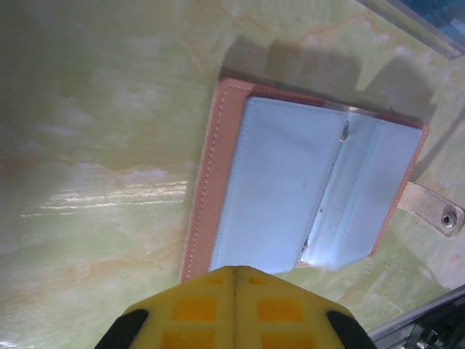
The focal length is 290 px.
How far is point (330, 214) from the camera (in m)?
0.164
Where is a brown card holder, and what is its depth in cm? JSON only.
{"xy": [290, 189], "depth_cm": 14.3}
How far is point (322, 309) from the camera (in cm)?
6.4
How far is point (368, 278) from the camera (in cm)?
24.7
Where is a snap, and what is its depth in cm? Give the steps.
Pixel: (436, 211)
Endpoints: (426, 221), (441, 196)
Apparent span = √((441 - 426)² + (221 - 196)²) = 29 px
True span ≈ 2.0 cm
Depth = focal length · true span / apparent span = 290 · 2.0 / 29 = 20.0 cm
